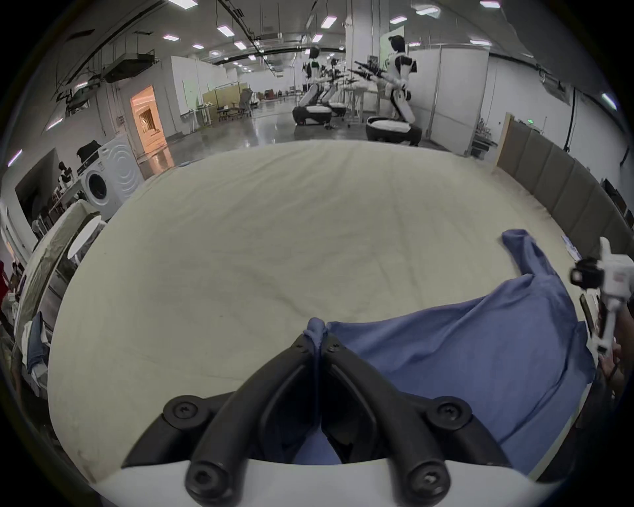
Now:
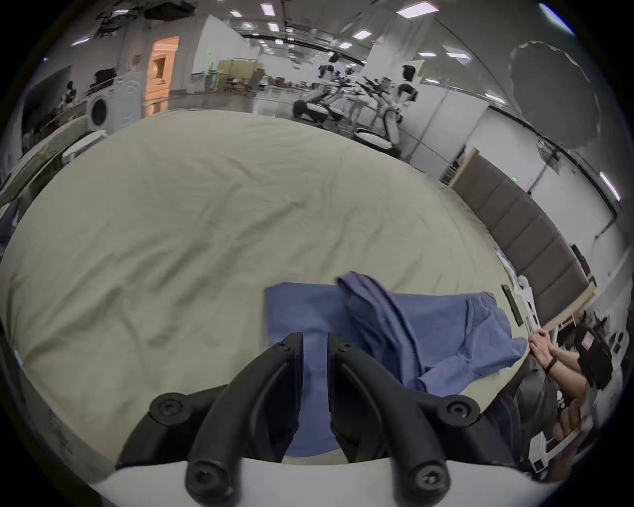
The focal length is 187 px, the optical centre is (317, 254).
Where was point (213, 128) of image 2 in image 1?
[212, 197]
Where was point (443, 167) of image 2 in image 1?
[469, 135]
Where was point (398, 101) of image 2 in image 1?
[400, 76]
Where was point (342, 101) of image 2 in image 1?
[340, 94]
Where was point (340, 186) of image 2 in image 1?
[432, 269]
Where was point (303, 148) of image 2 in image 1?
[347, 196]
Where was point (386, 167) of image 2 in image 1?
[443, 177]
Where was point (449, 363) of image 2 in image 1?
out of view
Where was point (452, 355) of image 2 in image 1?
out of view
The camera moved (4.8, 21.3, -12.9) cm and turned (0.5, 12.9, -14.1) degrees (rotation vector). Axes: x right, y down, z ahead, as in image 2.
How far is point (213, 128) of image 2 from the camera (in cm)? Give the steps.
Same point in image 1: (212, 197)
Lens distortion: too large to triangulate
Estimated depth ≈ 46.5 cm
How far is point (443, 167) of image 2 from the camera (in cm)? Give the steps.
Same point in image 1: (469, 135)
Lens distortion: too large to triangulate
Estimated depth ≈ 227.5 cm
